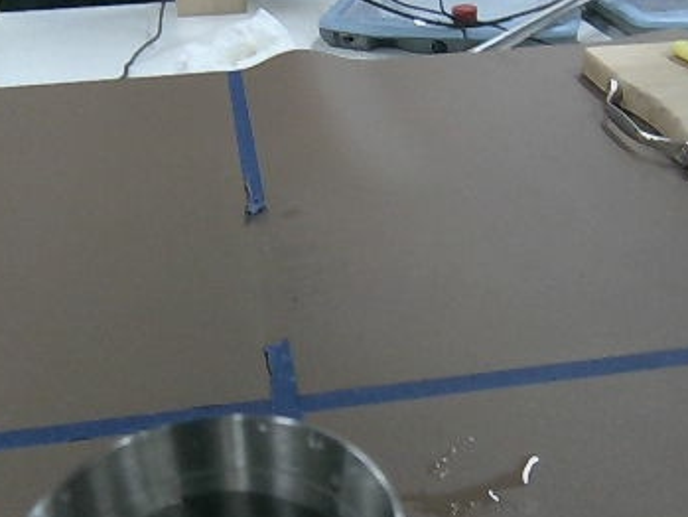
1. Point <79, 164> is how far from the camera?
52.3 cm
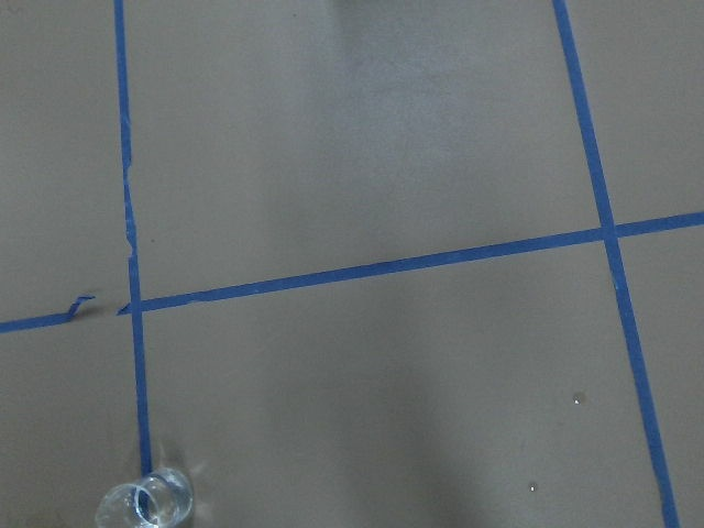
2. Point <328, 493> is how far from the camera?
40.4 cm
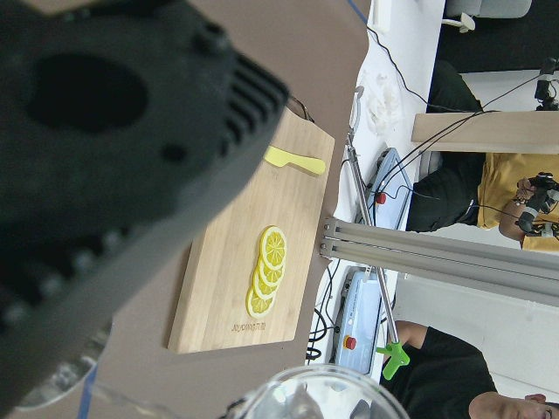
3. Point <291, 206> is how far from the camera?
58.2 cm
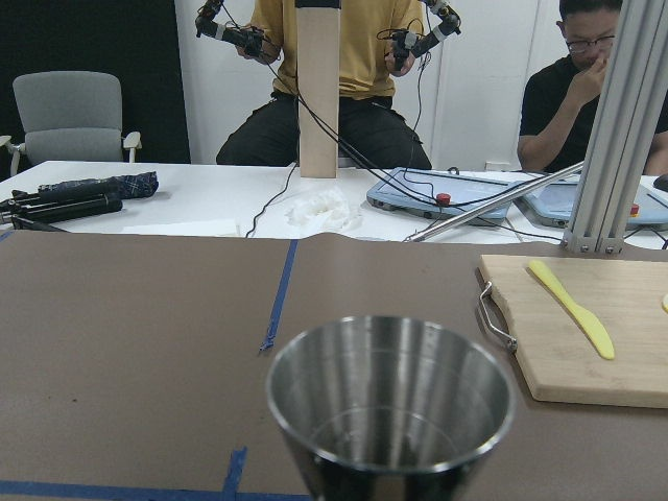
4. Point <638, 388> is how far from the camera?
38.8 cm
